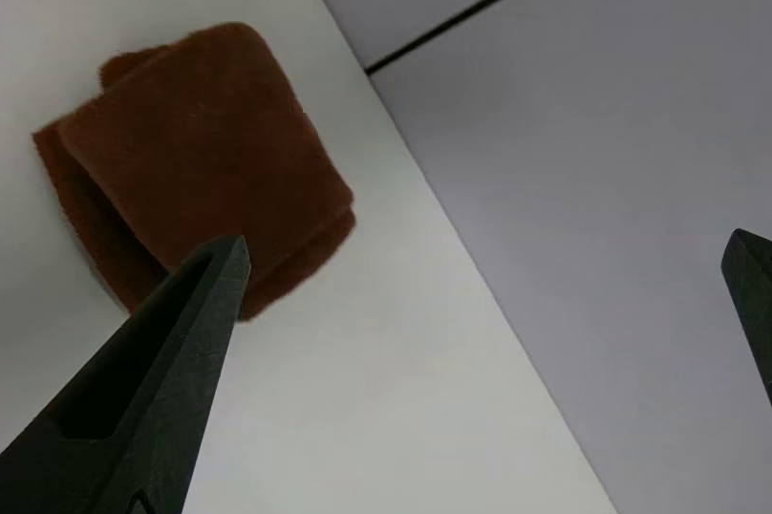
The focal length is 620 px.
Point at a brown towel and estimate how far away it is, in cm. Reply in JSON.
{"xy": [184, 160], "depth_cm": 20.1}
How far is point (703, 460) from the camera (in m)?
0.295
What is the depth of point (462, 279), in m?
0.335
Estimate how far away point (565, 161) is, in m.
0.241
